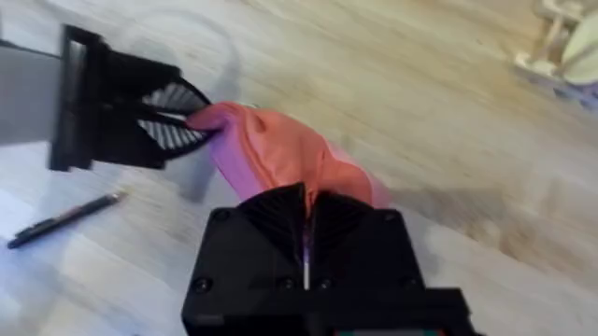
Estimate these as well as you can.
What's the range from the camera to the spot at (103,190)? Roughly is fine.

Its depth is about 15 inches.

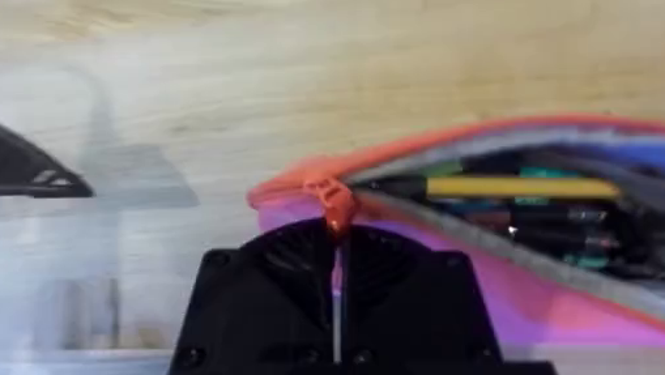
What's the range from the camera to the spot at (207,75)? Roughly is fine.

Its depth is about 13 inches.

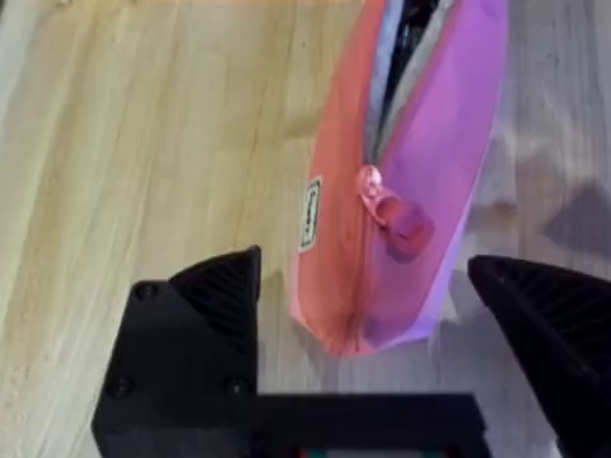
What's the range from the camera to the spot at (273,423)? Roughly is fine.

Its depth is about 4 inches.

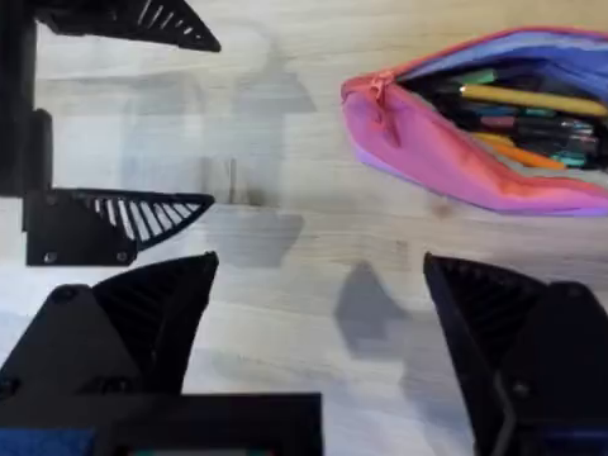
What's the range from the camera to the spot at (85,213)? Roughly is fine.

Its depth is about 10 inches.

